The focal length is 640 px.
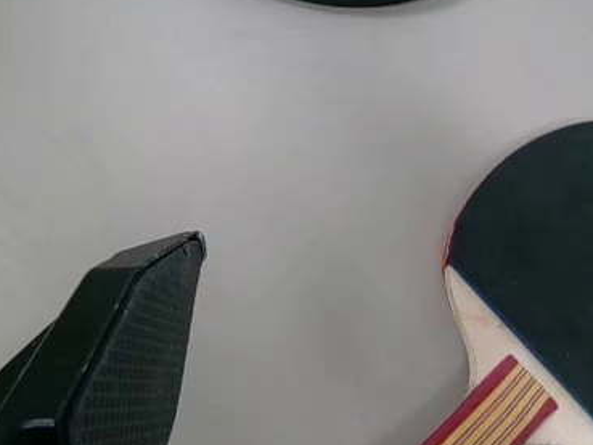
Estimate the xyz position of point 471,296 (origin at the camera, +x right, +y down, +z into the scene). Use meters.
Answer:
(0.072, 0.030, 0.258)

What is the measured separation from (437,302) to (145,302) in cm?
19.9

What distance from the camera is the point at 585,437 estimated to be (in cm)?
23.7

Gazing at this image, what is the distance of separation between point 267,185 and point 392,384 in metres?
0.097

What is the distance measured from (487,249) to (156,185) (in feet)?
0.464

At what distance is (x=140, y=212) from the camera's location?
0.264 m

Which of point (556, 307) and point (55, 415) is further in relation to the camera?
point (556, 307)

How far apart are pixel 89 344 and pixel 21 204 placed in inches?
8.31

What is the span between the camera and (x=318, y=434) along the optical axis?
0.234m

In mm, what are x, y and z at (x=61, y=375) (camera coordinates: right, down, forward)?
(-24, 15, 67)

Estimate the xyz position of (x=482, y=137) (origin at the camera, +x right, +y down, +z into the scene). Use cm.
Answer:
(8.9, -4.1, 29.5)

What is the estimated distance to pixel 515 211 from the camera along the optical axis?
0.893 ft

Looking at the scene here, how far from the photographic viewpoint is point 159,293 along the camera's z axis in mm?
86

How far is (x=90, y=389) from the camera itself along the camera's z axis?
0.066 m

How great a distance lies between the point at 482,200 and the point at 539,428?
9.5 centimetres

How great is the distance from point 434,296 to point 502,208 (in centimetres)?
5.0

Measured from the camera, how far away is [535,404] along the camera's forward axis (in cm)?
23.6

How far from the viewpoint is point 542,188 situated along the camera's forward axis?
0.278 m

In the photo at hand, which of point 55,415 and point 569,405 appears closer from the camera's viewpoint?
point 55,415

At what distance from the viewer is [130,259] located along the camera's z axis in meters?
0.090
